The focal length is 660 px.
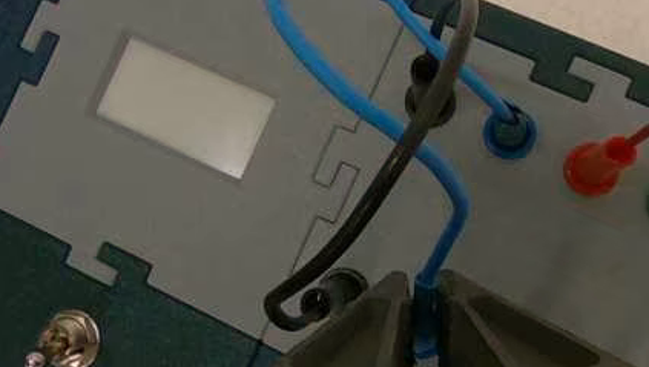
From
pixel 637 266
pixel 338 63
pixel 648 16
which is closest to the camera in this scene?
pixel 637 266

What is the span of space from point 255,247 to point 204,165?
0.028 meters

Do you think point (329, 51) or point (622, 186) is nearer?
point (622, 186)

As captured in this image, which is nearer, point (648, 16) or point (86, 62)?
point (86, 62)

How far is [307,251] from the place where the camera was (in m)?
0.183

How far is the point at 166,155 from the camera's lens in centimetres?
19.5

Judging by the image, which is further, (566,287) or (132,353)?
(132,353)

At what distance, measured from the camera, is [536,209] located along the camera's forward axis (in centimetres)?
17.1

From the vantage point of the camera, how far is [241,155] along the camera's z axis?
190 millimetres

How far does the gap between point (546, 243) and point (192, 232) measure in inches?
3.89

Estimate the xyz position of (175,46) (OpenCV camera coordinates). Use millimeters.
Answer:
(-43, -40, 197)

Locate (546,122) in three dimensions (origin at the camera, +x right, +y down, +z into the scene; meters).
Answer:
(0.060, -0.017, 0.172)

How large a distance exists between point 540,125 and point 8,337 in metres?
0.165

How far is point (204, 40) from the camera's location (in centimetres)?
19.5

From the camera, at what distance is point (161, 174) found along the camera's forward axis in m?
0.194

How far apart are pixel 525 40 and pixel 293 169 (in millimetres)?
74

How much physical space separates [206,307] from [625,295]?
114 mm

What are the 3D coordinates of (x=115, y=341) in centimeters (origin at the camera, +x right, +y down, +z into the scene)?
(-5.9, 4.5, 19.2)

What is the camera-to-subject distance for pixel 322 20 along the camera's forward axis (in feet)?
0.617

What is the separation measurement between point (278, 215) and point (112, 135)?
0.056 metres

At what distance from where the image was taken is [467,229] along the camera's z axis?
0.174m

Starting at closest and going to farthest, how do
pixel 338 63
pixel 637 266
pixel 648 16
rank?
1. pixel 637 266
2. pixel 338 63
3. pixel 648 16

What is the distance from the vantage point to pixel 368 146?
18.2 cm
